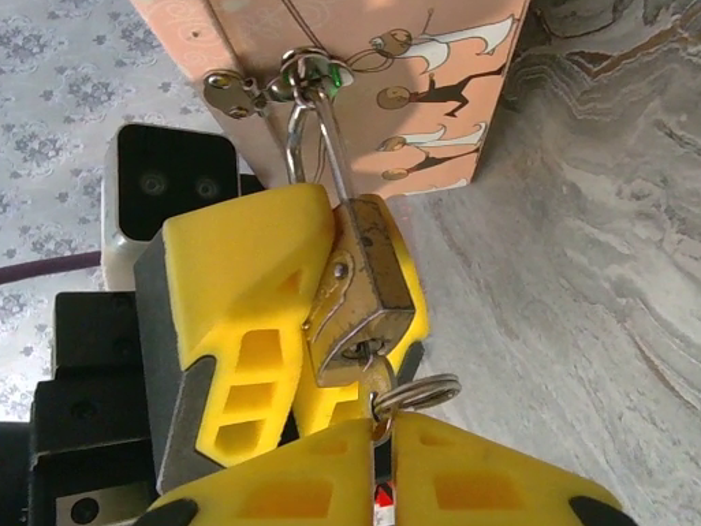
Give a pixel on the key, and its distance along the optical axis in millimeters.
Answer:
(383, 420), 94 millimeters

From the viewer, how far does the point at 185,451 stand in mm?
115

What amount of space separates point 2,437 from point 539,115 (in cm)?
21.2

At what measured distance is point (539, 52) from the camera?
0.16m

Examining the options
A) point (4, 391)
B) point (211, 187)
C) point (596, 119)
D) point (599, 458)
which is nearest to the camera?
point (596, 119)

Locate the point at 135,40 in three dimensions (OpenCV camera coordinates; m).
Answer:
(-0.247, -0.258, 0.614)

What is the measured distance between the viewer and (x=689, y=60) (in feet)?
0.34

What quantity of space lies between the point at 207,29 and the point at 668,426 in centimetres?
14.0

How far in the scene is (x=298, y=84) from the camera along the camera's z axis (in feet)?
0.41

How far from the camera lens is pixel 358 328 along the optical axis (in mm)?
93

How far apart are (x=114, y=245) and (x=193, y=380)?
9.1cm

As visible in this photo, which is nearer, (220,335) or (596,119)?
(220,335)

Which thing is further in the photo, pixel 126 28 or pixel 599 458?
pixel 126 28

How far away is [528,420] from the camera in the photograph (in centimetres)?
21.2

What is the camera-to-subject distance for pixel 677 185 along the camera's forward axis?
11.3 cm

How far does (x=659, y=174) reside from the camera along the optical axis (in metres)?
0.12

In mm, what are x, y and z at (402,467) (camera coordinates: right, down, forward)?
(7, 28, 73)

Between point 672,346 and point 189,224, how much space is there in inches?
4.47
